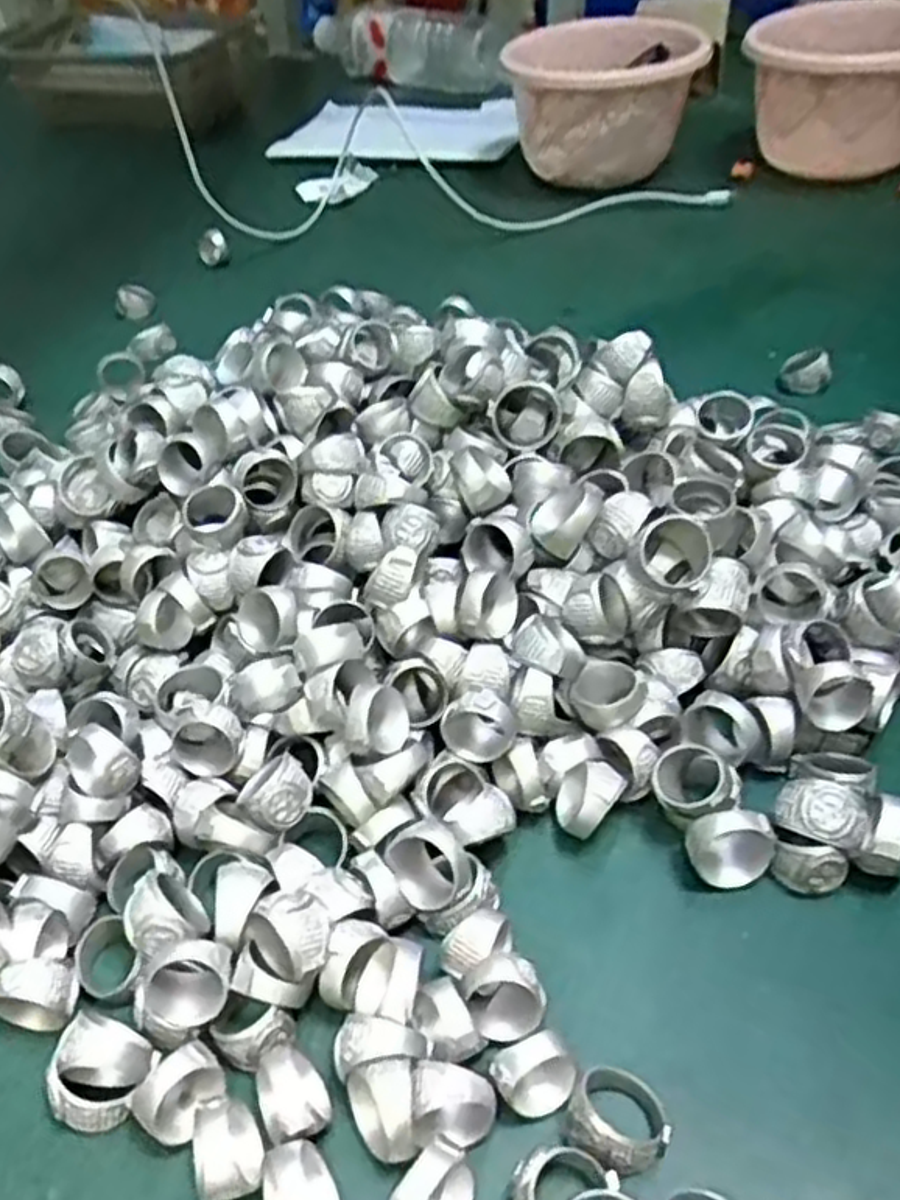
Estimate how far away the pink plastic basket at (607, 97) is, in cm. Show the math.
Endpoints: (500, 55), (712, 55)
Physical span ≈ 16.9 cm
Apparent span = 712 - 500 = 212 px
Focal length ≈ 970 px
Distance from the camera = focal length · physical span / apparent span = 970 · 16.9 / 212 = 77.3 cm
